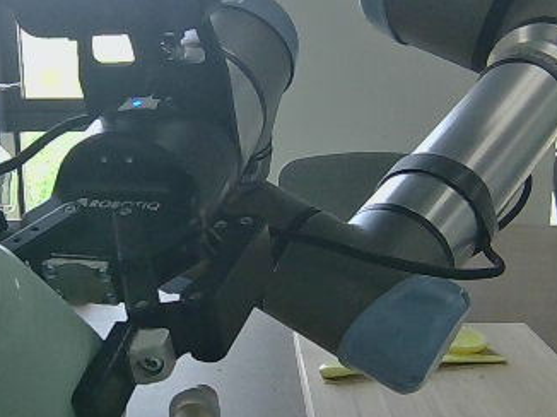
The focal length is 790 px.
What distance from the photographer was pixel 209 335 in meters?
0.273

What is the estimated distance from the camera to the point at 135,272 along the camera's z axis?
0.954 feet

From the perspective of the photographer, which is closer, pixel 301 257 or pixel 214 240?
pixel 214 240

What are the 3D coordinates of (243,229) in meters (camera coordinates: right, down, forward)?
(-0.014, 0.008, 0.305)

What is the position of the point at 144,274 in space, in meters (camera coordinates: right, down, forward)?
(-0.050, 0.024, 0.290)

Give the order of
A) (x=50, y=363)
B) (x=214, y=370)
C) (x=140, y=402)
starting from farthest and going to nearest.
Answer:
(x=214, y=370) > (x=140, y=402) > (x=50, y=363)

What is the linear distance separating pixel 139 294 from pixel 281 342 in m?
0.553

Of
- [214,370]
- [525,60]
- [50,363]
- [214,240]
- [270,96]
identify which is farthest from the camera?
[214,370]

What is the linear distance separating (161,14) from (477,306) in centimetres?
70.4

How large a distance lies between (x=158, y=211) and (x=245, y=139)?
0.306ft

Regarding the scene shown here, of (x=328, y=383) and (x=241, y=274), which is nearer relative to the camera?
(x=241, y=274)

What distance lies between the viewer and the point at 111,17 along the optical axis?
1.059 feet

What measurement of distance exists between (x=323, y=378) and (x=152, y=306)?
0.441 meters

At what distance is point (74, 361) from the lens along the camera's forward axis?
247 millimetres

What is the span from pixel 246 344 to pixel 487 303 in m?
0.310

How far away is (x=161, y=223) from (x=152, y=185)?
1.8 centimetres

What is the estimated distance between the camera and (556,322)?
891 millimetres

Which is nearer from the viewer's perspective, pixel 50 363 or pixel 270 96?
pixel 50 363

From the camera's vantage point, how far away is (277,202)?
0.460 m

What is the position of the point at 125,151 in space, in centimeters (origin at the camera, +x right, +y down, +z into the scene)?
(-6.3, -2.4, 32.7)

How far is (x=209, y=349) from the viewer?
0.902 feet

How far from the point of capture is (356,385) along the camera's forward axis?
2.242ft

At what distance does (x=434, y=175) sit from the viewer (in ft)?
1.600
